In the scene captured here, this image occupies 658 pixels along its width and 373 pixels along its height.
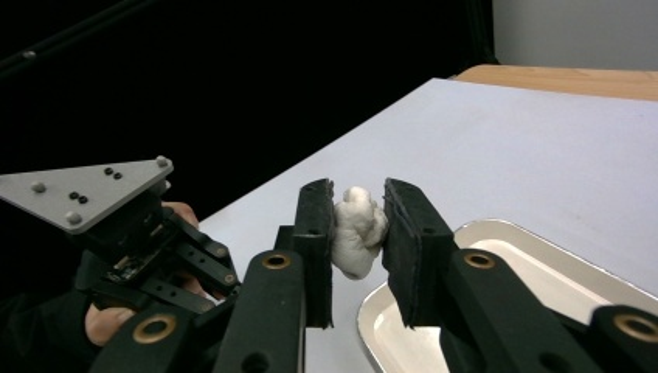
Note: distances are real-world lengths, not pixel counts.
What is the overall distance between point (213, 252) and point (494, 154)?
314mm

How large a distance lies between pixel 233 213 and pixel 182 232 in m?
0.301

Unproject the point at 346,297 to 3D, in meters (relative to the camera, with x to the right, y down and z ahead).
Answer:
(0.017, 0.101, 0.305)

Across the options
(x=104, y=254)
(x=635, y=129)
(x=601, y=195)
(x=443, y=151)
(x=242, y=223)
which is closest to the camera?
(x=104, y=254)

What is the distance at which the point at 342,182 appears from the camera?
46.6 centimetres

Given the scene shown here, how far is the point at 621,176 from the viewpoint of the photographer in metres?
0.284

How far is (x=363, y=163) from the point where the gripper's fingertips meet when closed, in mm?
374

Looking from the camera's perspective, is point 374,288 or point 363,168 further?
point 363,168

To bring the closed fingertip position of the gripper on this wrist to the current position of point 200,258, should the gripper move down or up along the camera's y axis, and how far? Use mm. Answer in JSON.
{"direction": "down", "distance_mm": 41}

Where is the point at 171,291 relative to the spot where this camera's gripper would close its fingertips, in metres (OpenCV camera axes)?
(-0.107, 0.059, 0.098)

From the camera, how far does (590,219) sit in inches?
10.39

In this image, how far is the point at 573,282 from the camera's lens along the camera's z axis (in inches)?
9.01

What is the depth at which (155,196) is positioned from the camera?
0.218 meters

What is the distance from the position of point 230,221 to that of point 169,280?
28.7cm

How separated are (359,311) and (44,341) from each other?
0.942ft

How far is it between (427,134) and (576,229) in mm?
242

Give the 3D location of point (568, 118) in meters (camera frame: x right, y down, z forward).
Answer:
(0.267, -0.075, 0.372)

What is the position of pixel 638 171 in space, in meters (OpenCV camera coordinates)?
(0.260, -0.012, 0.281)

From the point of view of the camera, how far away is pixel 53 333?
0.999ft

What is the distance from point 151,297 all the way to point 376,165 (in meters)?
0.326

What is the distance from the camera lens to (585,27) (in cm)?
92.6

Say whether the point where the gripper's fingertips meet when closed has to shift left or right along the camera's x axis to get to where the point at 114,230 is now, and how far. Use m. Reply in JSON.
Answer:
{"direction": "left", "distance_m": 0.136}

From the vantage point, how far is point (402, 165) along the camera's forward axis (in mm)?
439

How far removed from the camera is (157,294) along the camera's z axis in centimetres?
20.8

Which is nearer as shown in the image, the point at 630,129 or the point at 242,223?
the point at 630,129

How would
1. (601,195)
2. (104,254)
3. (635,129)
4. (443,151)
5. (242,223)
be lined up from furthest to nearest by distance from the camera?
(242,223) > (443,151) > (635,129) > (601,195) > (104,254)

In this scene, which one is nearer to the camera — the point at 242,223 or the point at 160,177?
the point at 160,177
